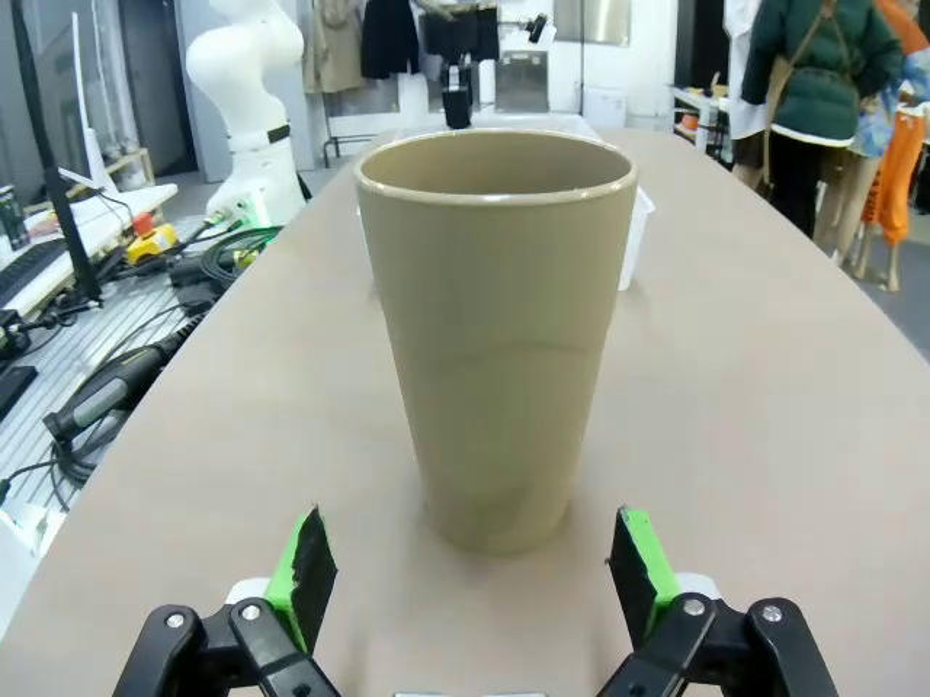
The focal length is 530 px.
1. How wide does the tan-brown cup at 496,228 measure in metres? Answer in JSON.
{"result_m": 0.070}
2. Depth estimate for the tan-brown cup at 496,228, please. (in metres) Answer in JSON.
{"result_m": 0.122}
